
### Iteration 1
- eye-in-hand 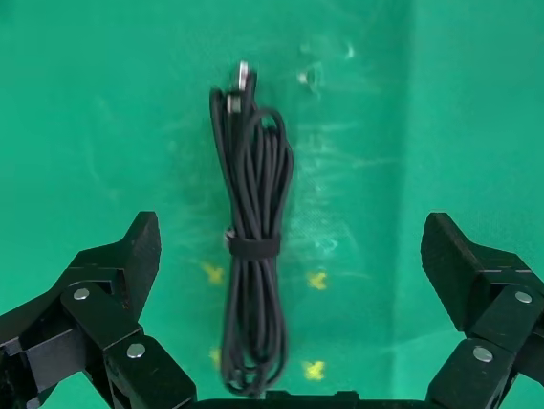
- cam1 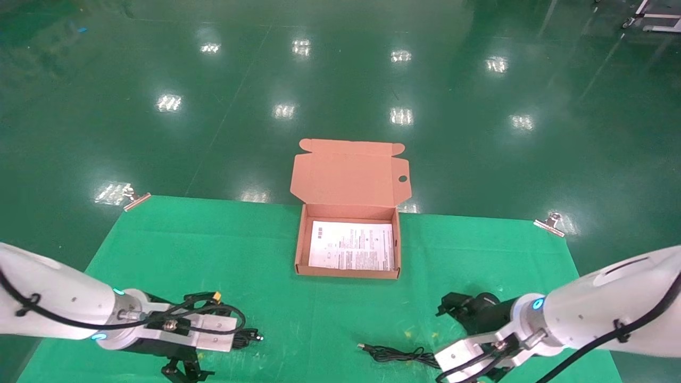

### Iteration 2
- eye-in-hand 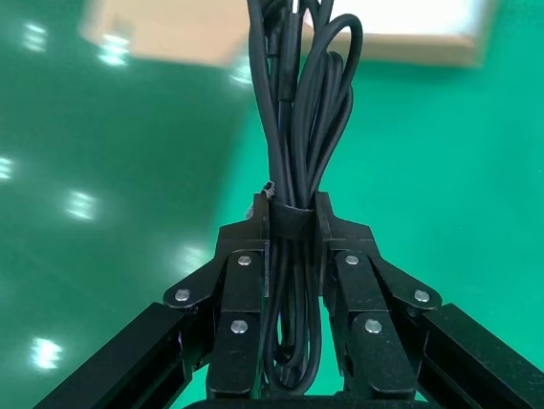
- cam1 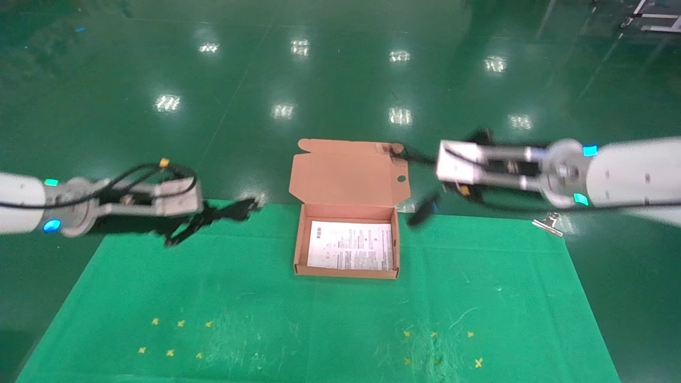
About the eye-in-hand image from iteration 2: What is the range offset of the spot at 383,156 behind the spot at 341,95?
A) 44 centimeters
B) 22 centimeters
B
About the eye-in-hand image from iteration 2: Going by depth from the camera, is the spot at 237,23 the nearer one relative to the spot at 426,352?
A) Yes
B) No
B
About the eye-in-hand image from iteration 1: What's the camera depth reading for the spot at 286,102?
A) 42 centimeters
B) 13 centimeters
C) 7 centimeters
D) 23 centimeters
D
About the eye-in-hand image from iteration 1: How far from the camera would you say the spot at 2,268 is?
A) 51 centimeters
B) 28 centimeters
B
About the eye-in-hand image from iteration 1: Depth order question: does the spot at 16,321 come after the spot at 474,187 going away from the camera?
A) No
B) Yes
A
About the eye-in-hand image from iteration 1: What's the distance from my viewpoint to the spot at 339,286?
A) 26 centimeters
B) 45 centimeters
A
